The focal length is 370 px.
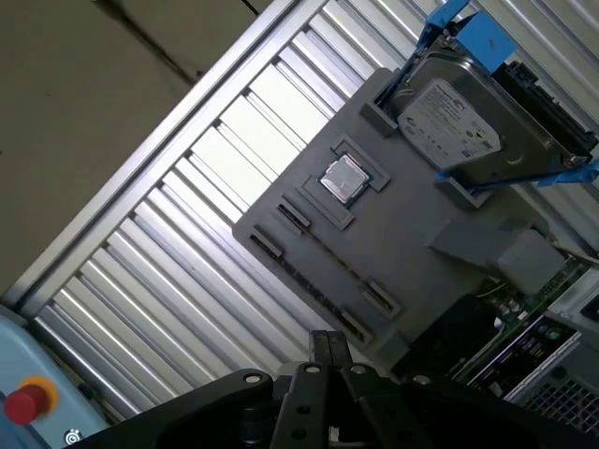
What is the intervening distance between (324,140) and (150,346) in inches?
10.08

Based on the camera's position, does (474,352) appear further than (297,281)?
No

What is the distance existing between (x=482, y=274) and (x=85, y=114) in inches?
38.09

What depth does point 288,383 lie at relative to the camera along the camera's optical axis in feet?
0.380

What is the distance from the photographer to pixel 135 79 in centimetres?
90.3

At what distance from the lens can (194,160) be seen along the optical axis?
13.47 inches

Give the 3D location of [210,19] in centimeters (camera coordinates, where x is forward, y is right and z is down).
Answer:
(82.1, -20.1, -46.9)

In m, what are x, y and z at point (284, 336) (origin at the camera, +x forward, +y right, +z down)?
(0.352, -0.014, 0.103)

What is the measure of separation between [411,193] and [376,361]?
0.523ft

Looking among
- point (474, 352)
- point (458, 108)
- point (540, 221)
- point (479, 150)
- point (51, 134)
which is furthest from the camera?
point (51, 134)

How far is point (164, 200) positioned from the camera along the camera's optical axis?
0.345 meters

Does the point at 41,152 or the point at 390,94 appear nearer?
the point at 390,94

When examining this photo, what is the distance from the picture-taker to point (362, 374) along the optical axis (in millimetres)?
114

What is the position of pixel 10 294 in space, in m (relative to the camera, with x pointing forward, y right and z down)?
(0.355, -0.281, 0.064)

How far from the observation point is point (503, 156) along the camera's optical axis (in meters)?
0.228

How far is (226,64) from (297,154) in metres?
0.103

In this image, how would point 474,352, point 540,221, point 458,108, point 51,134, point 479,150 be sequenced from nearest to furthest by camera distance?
point 458,108 < point 479,150 < point 474,352 < point 540,221 < point 51,134

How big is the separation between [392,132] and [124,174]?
244mm

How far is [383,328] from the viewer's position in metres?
0.343

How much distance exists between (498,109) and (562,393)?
0.696ft

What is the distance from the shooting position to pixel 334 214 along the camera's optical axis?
32.7 centimetres

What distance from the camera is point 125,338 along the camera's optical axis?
356 mm

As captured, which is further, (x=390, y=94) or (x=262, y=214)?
(x=262, y=214)
